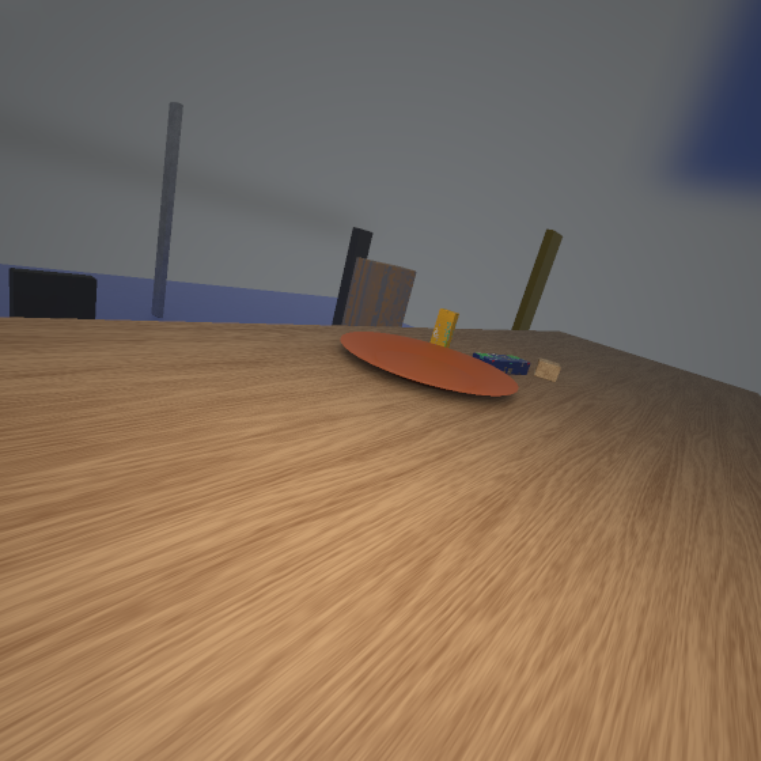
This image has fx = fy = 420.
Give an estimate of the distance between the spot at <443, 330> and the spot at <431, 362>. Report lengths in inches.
4.5 inches.

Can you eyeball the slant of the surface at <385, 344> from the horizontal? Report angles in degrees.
15°.

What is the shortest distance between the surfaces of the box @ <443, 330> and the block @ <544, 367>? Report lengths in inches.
6.0 inches.

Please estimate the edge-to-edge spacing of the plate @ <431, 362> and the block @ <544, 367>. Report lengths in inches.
5.2 inches.

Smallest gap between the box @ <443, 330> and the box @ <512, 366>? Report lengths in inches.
2.3 inches.

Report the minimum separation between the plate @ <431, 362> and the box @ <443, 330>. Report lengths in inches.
1.2 inches.

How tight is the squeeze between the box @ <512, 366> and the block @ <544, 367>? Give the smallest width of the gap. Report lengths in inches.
0.8 inches.

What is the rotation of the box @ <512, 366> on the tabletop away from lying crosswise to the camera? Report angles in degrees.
36°.

